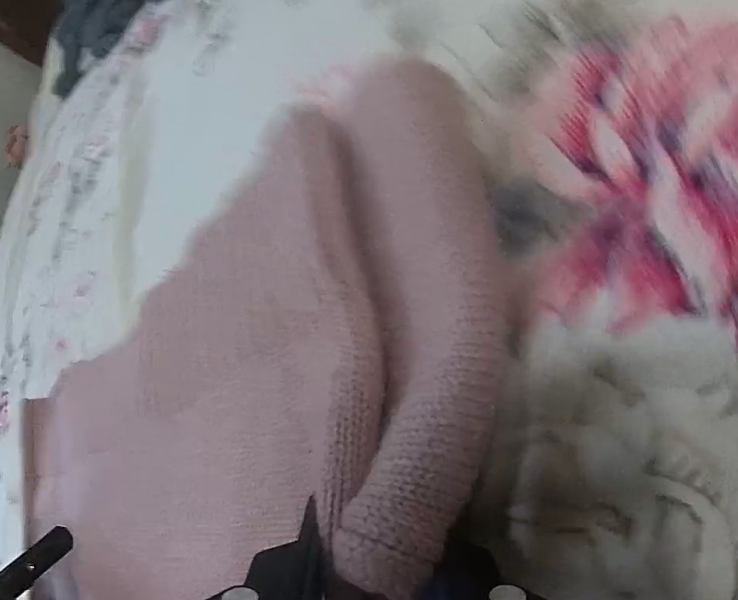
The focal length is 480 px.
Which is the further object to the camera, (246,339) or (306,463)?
(246,339)

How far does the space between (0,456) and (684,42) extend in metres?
0.75

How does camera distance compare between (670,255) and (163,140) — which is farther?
(163,140)

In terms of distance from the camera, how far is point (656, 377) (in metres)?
0.09

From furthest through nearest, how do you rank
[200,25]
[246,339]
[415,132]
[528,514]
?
[200,25]
[246,339]
[415,132]
[528,514]

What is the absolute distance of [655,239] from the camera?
3.72 inches

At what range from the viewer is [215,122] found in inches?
11.89

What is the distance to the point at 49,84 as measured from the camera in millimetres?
968

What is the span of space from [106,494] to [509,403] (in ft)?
0.77

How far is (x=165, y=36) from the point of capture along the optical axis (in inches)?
20.42

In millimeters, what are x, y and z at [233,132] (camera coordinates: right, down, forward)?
(-82, -106, 273)

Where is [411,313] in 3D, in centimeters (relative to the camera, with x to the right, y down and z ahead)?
(1.0, 0.3, 11.2)

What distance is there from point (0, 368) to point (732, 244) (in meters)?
0.87

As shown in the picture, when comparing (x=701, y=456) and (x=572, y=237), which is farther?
(x=572, y=237)

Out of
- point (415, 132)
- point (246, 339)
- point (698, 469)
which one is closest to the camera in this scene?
point (698, 469)

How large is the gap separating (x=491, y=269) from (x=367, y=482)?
0.181 feet

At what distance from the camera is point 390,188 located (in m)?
0.13

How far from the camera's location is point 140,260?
32.4cm

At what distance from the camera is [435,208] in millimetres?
117

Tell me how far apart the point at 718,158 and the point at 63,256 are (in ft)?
2.00

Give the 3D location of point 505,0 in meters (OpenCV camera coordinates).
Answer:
(0.051, -0.118, 0.151)

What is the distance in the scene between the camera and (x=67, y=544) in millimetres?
235

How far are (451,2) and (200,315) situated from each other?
0.17 m
